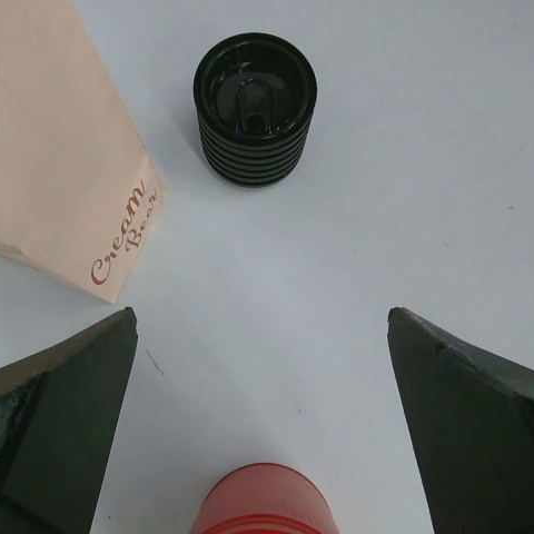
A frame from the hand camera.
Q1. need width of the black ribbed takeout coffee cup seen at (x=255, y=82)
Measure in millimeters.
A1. 85 mm.

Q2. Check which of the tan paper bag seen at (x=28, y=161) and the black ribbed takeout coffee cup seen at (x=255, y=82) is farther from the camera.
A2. The black ribbed takeout coffee cup.

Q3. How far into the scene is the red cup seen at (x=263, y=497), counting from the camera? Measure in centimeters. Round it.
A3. 24 cm.

